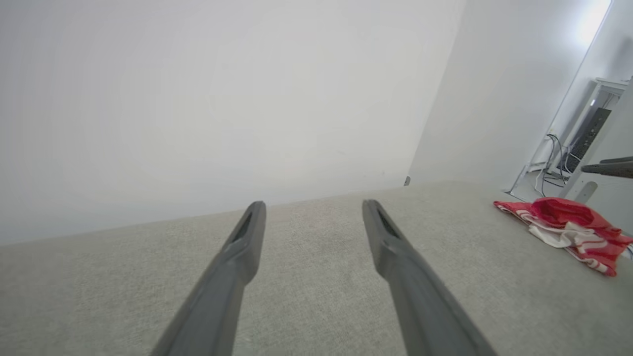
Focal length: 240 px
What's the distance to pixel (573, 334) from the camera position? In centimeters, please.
20.0 cm

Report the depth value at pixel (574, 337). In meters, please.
0.198 m

